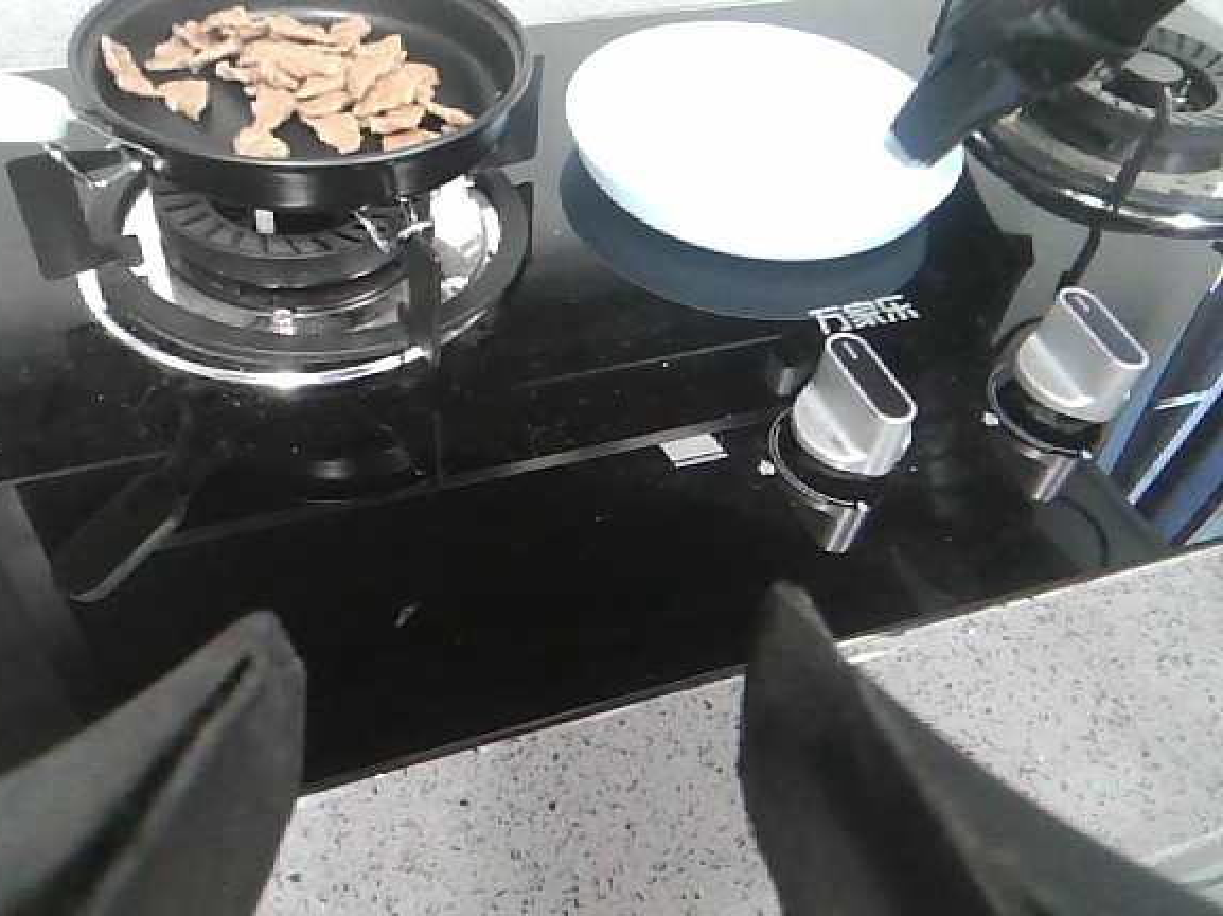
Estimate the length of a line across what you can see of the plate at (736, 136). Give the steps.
True size ≈ 18.2 cm
Edge pixels: (566, 103), (957, 181)
Apparent size = √((957 − 566)² + (181 − 103)²) = 399 px
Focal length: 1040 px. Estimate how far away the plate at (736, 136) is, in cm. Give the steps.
Depth = focal length × true size / apparent size = 1040 × 18.2 / 399 = 47.4 cm
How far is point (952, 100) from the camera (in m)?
0.45
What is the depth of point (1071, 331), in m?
0.39
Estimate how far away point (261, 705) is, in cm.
9.8
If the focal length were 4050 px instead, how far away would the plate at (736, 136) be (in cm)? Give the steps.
Depth = focal length × true size / apparent size = 4050 × 18.2 / 399 = 184.7 cm
